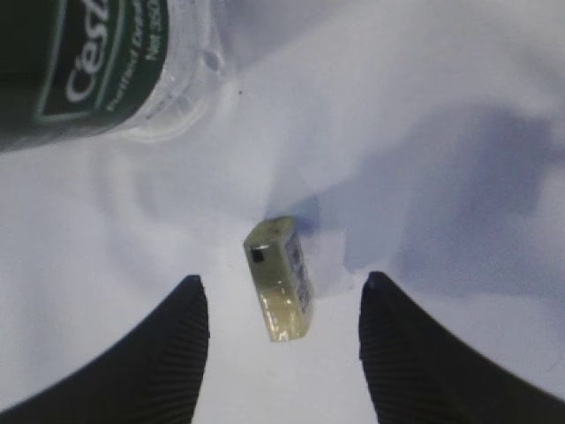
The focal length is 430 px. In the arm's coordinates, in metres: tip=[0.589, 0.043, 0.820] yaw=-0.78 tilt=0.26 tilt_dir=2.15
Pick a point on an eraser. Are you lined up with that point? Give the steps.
Eraser: at (280, 279)
Going straight down, the gripper lands at: (284, 276)
Error right in the image ≈ -0.001 m
Error up in the image ≈ -0.001 m
Image right, in the arm's axes = (cos(yaw), sin(yaw)) = (cos(-0.78), sin(-0.78)) = (0.711, -0.703)
Image up, in the arm's axes = (-sin(yaw), cos(yaw)) = (0.703, 0.711)
Move = error right × image right + error up × image up = -0.001 × (0.711, -0.703) + (-0.001) × (0.703, 0.711) = (-0.001, 0.000) m
Goal = tip + move = (0.589, 0.043) + (-0.001, 0.000) = (0.588, 0.043) m
Distance to move = √((-0.001)² + 0.000²) = 0.001 m
Lined up (within 0.02 m)? 0.001 < 0.02, so yes
